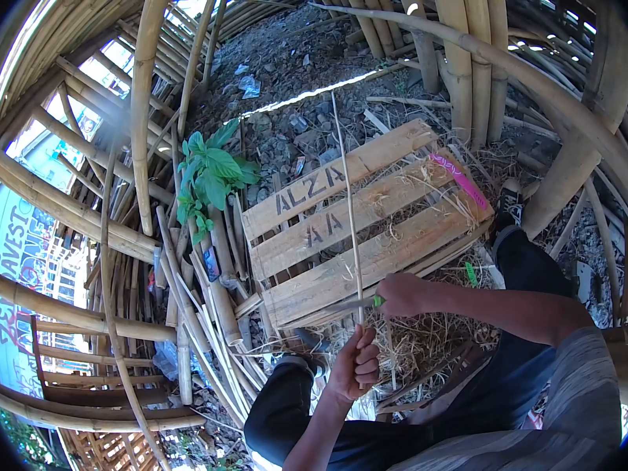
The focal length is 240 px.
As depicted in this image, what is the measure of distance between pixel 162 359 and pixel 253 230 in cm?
120.6

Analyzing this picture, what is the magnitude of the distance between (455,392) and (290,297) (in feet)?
1.655

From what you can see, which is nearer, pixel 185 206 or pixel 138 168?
pixel 138 168

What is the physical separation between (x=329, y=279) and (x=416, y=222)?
0.765ft

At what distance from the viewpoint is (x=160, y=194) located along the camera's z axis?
1498 millimetres

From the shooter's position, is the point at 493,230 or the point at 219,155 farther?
the point at 219,155

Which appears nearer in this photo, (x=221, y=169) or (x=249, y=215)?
(x=249, y=215)

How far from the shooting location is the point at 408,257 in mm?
490

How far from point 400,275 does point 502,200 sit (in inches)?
21.20

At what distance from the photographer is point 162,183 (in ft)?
5.246

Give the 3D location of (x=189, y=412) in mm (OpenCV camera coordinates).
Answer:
(-691, 987, 934)

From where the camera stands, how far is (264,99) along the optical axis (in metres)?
1.546

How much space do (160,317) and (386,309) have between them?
1.521 metres

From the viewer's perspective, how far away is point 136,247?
1135 mm

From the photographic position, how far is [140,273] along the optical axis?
136.2 centimetres

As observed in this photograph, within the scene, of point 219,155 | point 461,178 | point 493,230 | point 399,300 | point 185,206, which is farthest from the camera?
point 185,206

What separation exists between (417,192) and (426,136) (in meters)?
0.179

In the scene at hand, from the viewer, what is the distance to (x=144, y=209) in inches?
37.63

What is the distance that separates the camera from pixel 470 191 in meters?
0.466

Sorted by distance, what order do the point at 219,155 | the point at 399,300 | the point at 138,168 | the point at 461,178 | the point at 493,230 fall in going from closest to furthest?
the point at 399,300 → the point at 461,178 → the point at 493,230 → the point at 138,168 → the point at 219,155

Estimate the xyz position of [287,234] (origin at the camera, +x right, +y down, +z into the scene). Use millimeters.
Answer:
(-67, -3, 613)

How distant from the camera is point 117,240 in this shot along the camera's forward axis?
1031mm

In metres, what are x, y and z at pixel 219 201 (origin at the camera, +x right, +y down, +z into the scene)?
(-0.455, -0.162, 1.088)
